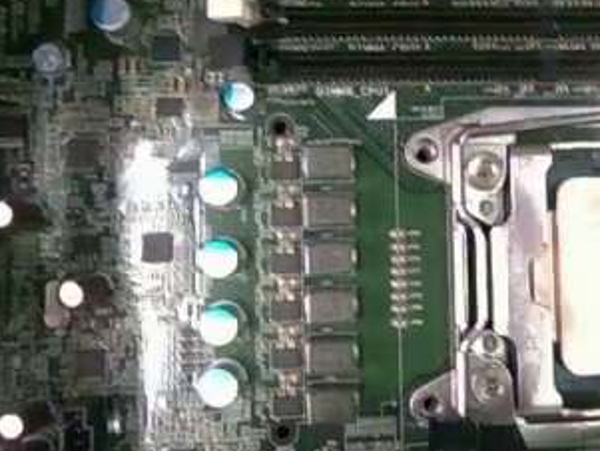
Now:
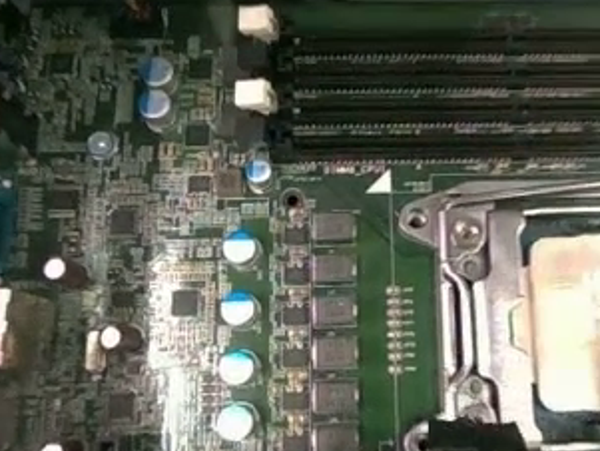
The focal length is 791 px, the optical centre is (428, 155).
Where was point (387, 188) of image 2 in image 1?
[392, 114]
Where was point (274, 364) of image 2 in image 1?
[261, 317]
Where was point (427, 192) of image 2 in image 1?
[438, 119]
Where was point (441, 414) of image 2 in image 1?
[451, 374]
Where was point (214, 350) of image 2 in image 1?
[193, 301]
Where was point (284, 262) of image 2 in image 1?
[271, 200]
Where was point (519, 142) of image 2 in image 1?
[547, 61]
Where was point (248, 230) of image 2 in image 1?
[227, 167]
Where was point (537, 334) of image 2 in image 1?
[561, 287]
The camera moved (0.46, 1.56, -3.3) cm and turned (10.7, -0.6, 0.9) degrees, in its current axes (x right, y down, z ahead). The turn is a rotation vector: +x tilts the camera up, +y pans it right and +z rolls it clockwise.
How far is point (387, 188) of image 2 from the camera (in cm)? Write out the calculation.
Same point in image 1: (392, 114)
Lens distortion: small
With the camera's turn undone = (392, 114) rotated by (-10.7, 0.6, -0.9) degrees = (401, 263)
Disparity in y = 263 - 188 = 75 px
Pixels from centre = 263 - 155 = 108 px
Depth = (focal length · move down - pixels from centre · move ahead) / disparity = (791 · 1.56 - 108 · (-3.3)) / 75 = (1233.96 - (-356.4)) / 75 = 1590.36 / 75 = 21.2 cm
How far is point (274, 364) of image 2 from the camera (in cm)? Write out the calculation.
Same point in image 1: (261, 317)
Lens distortion: small
With the camera's turn undone = (261, 317) rotated by (-10.7, 0.6, -0.9) degrees = (264, 481)
Disparity in y = 481 - 364 = 117 px
Pixels from centre = 481 - 155 = 326 px
Depth = (focal length · move down - pixels from centre · move ahead) / disparity = (791 · 1.56 - 326 · (-3.3)) / 117 = (1233.96 - (-1075.8)) / 117 = 2309.76 / 117 = 19.7 cm
